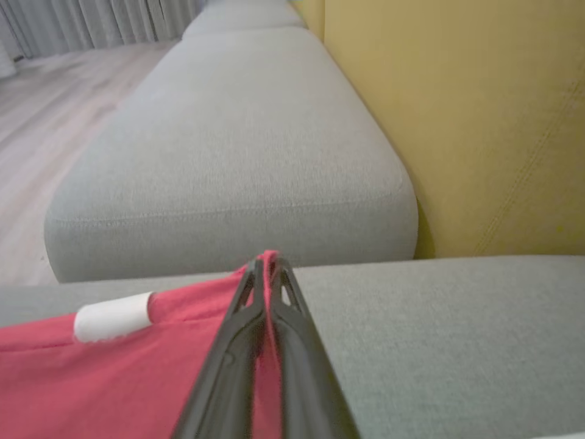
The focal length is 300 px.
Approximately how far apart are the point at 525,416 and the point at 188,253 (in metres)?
0.360

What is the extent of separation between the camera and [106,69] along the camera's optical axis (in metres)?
2.241

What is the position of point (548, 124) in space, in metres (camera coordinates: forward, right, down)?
(0.305, 0.242, -0.090)

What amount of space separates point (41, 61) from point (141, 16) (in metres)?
1.034

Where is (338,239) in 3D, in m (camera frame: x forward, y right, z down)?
(0.407, 0.061, 0.028)

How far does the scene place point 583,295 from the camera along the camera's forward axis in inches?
10.04

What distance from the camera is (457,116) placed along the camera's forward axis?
40.5cm

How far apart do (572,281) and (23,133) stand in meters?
2.051

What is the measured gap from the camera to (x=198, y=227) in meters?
0.387

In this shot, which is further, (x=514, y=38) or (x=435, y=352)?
(x=514, y=38)

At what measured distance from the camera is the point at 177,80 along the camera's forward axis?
709mm

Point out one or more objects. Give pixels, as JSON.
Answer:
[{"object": "small white tag", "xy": [111, 317]}]

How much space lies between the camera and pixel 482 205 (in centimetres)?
38.7

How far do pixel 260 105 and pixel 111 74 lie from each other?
221.5cm

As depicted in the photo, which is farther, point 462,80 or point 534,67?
point 462,80

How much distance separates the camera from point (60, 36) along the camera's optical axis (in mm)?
2772

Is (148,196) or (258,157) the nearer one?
(148,196)

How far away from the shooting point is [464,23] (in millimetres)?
388
